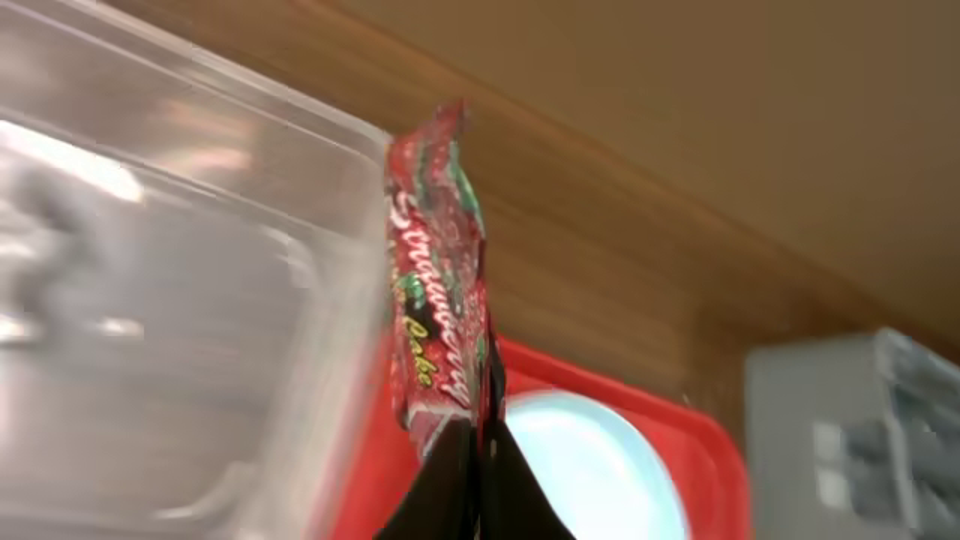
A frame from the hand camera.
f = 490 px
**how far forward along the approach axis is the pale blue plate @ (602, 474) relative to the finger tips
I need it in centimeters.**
Roughly 15.3 cm.

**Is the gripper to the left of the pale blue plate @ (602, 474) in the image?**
Yes.

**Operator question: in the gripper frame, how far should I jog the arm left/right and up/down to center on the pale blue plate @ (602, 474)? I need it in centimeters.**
Right: 7.9 cm / down: 18.3 cm.

